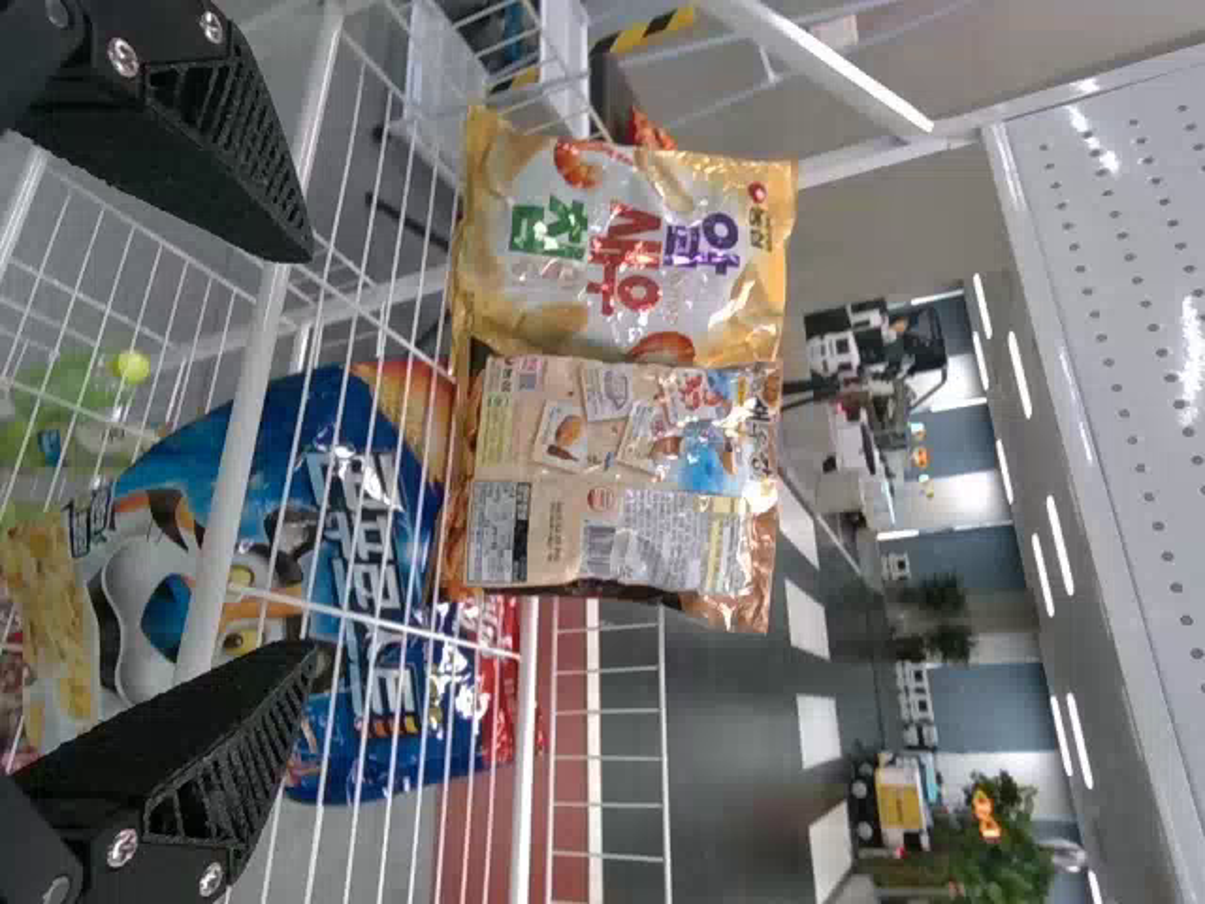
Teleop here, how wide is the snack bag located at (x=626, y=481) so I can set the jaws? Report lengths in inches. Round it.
7 in

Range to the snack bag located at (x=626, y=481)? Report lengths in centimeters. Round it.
43 cm

